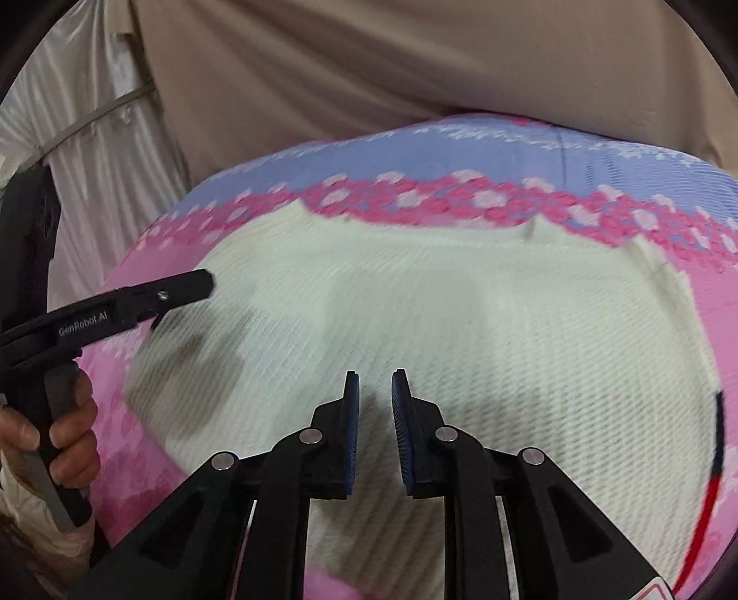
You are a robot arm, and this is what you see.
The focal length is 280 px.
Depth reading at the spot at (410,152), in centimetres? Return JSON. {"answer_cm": 35.0}
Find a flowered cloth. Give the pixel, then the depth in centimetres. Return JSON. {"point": [508, 152], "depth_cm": 30.0}
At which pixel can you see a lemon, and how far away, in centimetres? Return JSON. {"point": null, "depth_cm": null}
